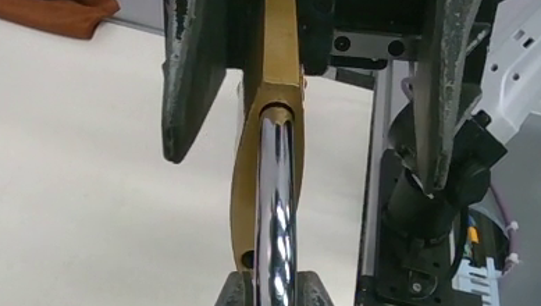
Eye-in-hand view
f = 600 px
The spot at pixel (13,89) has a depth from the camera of 625 mm.
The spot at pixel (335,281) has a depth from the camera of 519 mm.
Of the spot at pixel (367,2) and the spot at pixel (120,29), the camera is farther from the spot at pixel (120,29).
